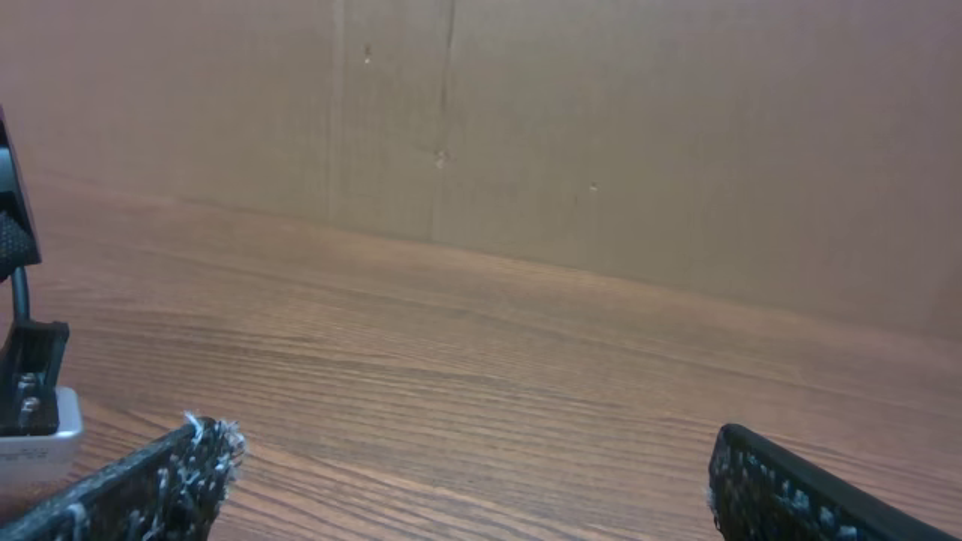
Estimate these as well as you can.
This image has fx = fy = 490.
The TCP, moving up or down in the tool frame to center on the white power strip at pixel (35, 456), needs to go 9 cm down.
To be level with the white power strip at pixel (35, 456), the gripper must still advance 8 cm.
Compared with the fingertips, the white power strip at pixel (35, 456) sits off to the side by 19 cm left.
